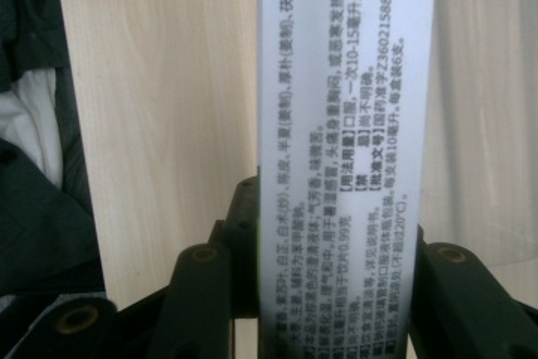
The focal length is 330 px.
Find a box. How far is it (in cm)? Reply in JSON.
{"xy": [345, 150], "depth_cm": 6.2}
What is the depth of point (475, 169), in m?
0.288
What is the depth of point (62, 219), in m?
0.353
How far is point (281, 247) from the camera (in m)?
0.065
